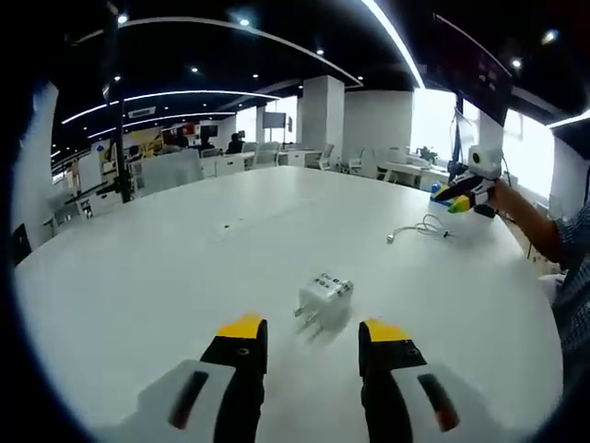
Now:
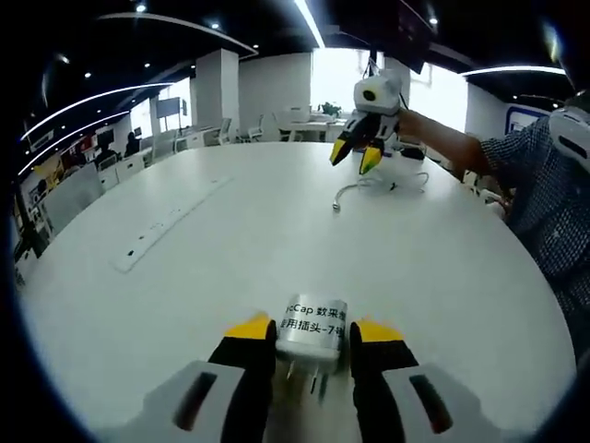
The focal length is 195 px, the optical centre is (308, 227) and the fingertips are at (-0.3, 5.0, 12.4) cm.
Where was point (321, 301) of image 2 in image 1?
[339, 277]
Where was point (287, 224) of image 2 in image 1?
[351, 243]
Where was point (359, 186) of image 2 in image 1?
[417, 229]
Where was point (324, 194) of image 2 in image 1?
[388, 229]
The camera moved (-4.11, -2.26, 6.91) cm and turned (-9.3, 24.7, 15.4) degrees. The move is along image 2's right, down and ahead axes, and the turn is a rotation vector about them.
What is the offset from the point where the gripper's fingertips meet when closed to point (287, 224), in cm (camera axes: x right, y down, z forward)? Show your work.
In image 1: (351, 243)
Lens distortion: too large to triangulate
Depth: about 23.8 cm
Right of the camera = (x - centre x) * depth / focal length = (287 - 308) * 23.8 / 195 = -2.6 cm
Down from the camera = (y - centre y) * depth / focal length = (224 - 227) * 23.8 / 195 = -0.4 cm
From the fingertips = (right, down, depth) - fingertips = (-2.6, -0.4, 23.8) - (-0.3, 5.0, 12.4) = (-2.3, -5.4, 11.4) cm
Would closing now pinch that exact spot? no
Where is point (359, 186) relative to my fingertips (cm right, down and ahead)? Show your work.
In image 1: (417, 229)
Lens distortion: too large to triangulate
Depth: about 33.9 cm
Right of the camera: about 9.2 cm
Down from the camera: about -7.3 cm
From the fingertips = (right, down, depth) - fingertips = (9.2, -7.3, 33.9) - (-0.3, 5.0, 12.4) = (9.5, -12.3, 21.5) cm
Would closing now pinch that exact spot? no
